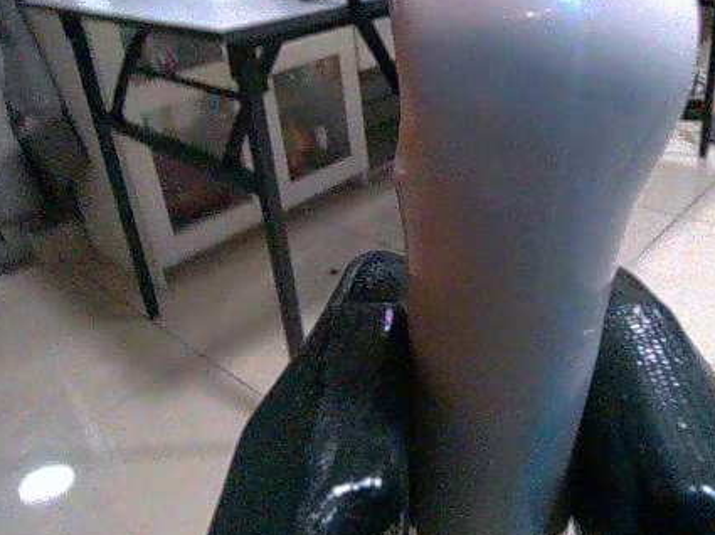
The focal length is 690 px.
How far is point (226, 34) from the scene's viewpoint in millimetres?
787

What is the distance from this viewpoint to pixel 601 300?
59 millimetres

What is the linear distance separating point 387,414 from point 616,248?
0.024 metres

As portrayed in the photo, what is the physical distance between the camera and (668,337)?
0.068 metres

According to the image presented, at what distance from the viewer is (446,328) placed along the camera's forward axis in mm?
63

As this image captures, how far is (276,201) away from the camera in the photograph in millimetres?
924

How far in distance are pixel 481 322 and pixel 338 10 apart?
86.8 cm

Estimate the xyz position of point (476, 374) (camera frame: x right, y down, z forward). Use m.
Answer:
(0.011, 0.010, 0.063)

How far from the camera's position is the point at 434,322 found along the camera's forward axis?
64mm

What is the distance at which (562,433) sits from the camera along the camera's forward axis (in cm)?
6.6

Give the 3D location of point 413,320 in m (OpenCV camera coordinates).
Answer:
(0.006, 0.005, 0.068)

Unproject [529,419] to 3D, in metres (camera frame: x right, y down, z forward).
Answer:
(0.016, 0.014, 0.064)

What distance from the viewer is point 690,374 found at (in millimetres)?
64

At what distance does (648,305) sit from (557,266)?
2.2 cm

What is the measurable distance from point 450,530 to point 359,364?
2.6 cm

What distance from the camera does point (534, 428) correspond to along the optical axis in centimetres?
6.5
